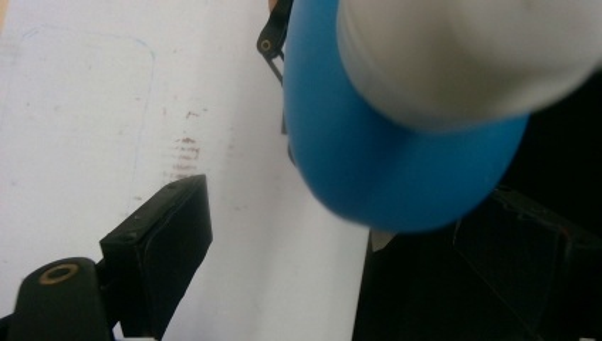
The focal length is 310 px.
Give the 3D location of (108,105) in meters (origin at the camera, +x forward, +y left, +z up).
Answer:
(0.390, 0.246, 0.083)

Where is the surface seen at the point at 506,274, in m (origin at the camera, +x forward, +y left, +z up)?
(0.076, -0.051, -0.026)

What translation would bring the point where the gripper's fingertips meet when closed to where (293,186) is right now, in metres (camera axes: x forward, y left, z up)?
(0.269, 0.020, -0.012)

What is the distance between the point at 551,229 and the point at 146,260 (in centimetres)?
8.5

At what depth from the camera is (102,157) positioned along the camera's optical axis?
1.271 ft

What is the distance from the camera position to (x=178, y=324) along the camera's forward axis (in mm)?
377

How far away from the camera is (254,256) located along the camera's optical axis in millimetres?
380

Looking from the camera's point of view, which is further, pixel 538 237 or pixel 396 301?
pixel 396 301

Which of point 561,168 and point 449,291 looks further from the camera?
point 449,291

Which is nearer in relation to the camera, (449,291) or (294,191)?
(294,191)

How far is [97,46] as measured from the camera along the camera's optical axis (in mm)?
394

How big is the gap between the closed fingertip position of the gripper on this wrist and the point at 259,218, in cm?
28.0

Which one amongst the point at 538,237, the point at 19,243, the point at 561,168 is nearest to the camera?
the point at 538,237

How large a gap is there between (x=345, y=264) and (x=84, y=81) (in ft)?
1.327

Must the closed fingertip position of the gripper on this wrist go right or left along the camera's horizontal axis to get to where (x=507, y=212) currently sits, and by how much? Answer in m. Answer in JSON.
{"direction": "right", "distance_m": 0.041}

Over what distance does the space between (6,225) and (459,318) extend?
23.92 inches

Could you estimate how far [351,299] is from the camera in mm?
376

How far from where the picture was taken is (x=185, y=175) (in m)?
0.384

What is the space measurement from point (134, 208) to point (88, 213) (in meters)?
0.058

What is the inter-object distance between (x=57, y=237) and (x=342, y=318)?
370 mm

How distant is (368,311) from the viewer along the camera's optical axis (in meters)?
0.391

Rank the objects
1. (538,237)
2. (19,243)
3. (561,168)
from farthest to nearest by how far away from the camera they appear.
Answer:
(19,243)
(561,168)
(538,237)

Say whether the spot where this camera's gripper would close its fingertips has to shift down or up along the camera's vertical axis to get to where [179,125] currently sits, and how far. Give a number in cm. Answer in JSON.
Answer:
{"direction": "up", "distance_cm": 6.4}

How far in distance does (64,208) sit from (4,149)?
0.356ft

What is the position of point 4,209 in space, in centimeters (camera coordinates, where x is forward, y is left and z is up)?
(38.8, 37.5, -4.9)

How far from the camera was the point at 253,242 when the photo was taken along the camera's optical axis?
14.98 inches

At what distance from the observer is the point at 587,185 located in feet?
1.107
